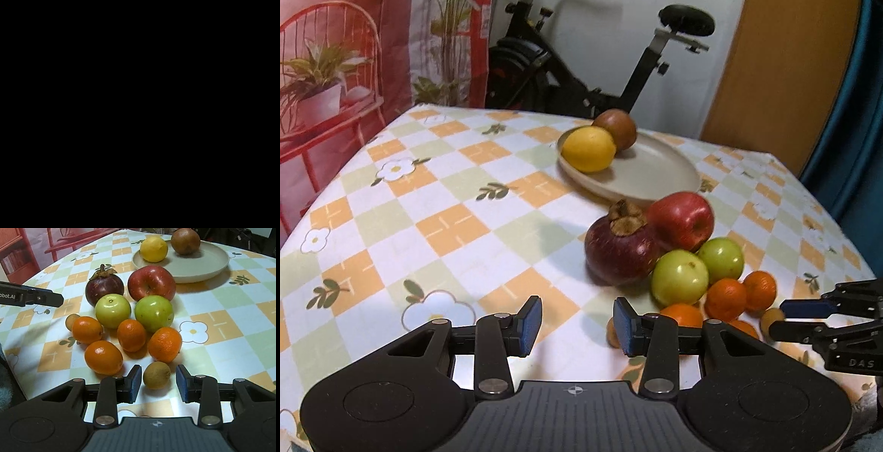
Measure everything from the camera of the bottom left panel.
> Under 0.7 meters from the camera, the beige plate @ [207, 264]? True or false?
True.
> Camera distance of the red apple @ [150, 283], in meters? Number only.
0.223
> Answer this for the image: the brown round fruit @ [186, 241] closer to the camera than the small brown fruit @ [156, 375]? True or false?
False.
> Where along the depth axis is the mangosteen @ [104, 284], counting from the camera, in meters? Number only.
0.240
> Does the camera see pixel [92, 355] from a shorter distance than the lemon @ [154, 249]? True or false?
True.
> Estimate the real-world distance between pixel [172, 287] and the beige plate @ [207, 264]. [meters] Number only.
0.147
